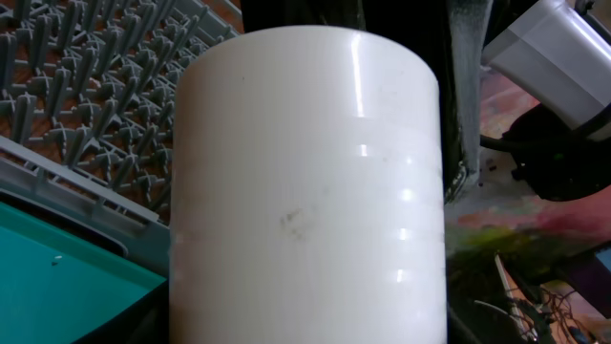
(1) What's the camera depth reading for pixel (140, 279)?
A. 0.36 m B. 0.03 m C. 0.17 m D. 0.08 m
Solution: A
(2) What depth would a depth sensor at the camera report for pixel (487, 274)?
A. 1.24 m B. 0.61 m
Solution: A
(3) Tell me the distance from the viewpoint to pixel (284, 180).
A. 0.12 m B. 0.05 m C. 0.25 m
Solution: B
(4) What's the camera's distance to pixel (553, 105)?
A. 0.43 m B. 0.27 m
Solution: B
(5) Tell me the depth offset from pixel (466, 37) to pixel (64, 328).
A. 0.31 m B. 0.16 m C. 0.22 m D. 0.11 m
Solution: C
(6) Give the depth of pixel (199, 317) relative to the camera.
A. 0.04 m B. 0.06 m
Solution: B
